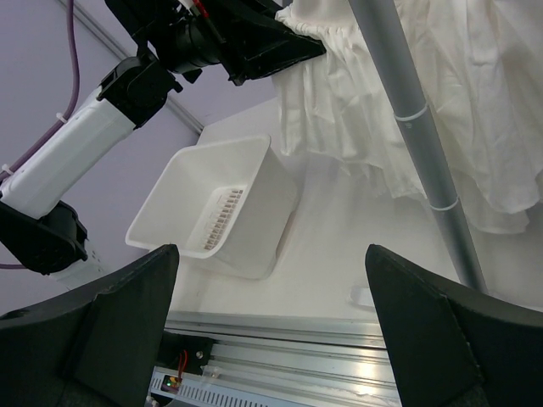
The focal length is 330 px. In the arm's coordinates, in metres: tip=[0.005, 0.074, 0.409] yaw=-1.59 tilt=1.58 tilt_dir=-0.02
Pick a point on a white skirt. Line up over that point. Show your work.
White skirt: pixel (478, 48)
Where the gripper would land: (458, 399)
Gap right in the image: about 0.134 m
Gap up in the image: about 0.157 m
Image right, in the arm's axes = (cos(yaw), sin(yaw)) = (cos(-1.59), sin(-1.59)) = (-0.019, -1.000)
Image up, in the arm's axes = (-sin(yaw), cos(yaw)) = (1.000, -0.019)
Move = gap right * image right + gap up * image up = 0.134 * (-0.019, -1.000) + 0.157 * (1.000, -0.019) = (0.154, -0.137) m
Target = tip + move = (0.005, 0.074) + (0.154, -0.137) = (0.159, -0.063) m
Length of the move = sqrt(0.154^2 + (-0.137)^2) = 0.206 m
Lined up to begin with (within 0.02 m)? 0.206 >= 0.02, so no
